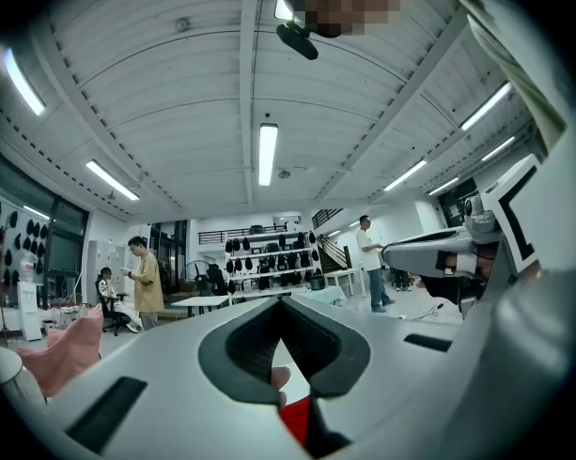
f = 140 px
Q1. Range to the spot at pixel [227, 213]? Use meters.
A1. 3.51

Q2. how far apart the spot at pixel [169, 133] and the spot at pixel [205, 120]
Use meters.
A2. 0.55

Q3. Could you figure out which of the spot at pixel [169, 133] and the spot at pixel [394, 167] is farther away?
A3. spot at pixel [394, 167]

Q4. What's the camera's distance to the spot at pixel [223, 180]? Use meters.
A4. 2.46

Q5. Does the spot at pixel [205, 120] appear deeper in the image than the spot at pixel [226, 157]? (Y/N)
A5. N

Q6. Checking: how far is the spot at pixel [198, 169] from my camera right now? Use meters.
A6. 2.04

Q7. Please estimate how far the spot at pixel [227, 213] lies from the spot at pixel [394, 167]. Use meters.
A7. 4.14

